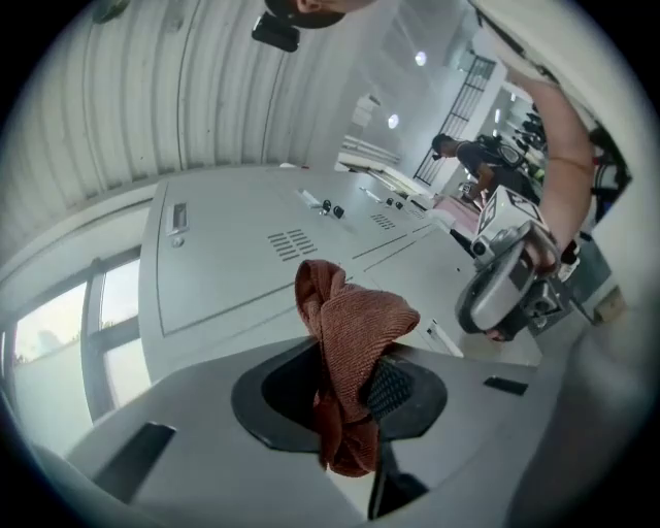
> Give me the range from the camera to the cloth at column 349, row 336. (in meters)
0.085 meters
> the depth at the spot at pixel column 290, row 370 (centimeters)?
7.1 centimeters
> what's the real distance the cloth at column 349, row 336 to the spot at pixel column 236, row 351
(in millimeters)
125 millimeters
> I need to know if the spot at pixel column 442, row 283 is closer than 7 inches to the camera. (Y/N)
N
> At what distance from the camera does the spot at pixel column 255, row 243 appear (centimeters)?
22.8 centimeters
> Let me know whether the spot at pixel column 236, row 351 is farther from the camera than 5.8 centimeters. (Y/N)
Y
